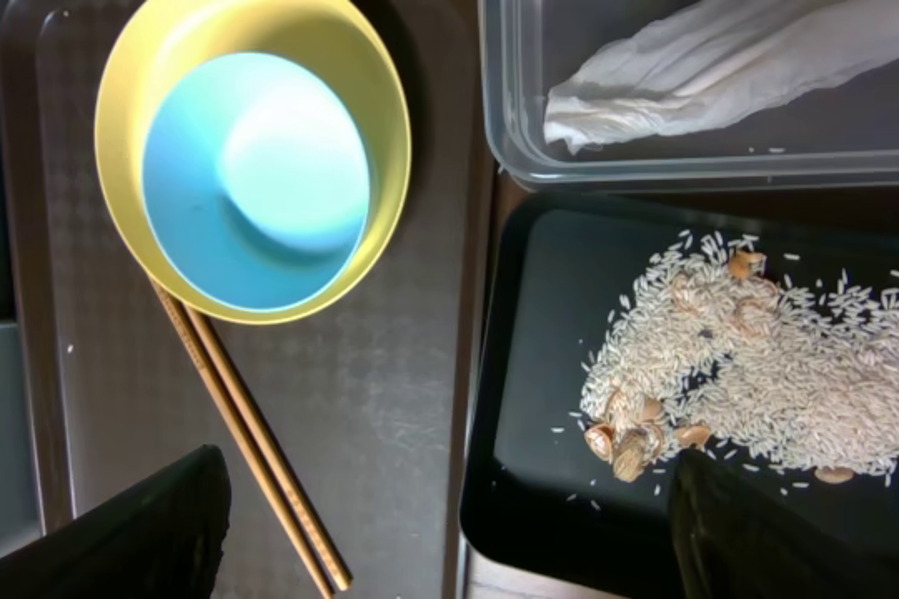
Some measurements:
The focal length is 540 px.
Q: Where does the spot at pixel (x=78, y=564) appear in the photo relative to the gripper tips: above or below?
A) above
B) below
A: B
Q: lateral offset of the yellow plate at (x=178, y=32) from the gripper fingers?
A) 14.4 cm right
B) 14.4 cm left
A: B
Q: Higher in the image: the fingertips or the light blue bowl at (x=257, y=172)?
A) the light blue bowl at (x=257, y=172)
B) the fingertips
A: A
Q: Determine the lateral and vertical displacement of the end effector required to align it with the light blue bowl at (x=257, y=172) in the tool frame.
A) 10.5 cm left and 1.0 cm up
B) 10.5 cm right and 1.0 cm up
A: A
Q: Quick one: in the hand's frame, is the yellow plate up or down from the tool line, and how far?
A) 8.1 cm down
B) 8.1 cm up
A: B
